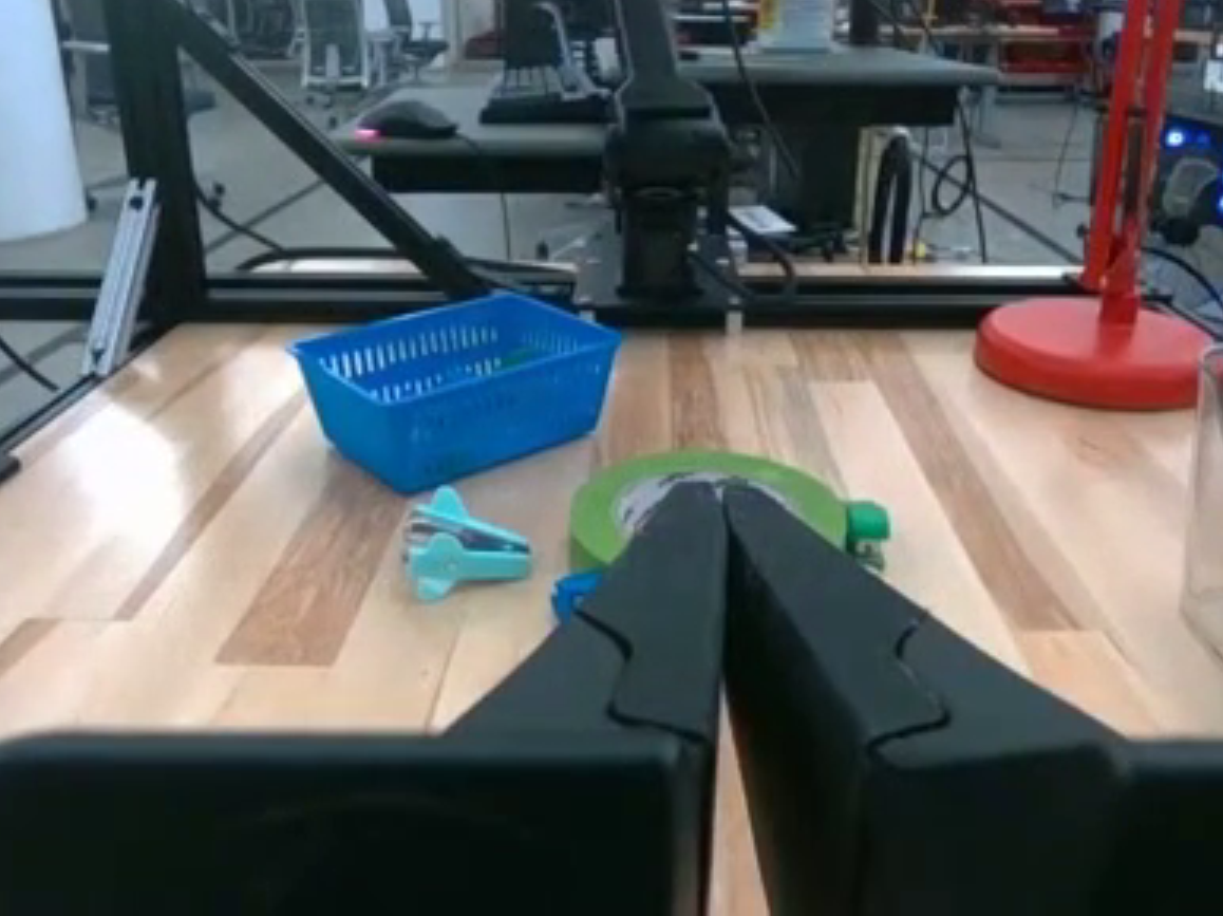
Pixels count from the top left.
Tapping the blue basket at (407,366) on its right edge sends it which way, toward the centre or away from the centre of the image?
Away from the centre.
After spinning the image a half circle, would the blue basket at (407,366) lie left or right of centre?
Right.
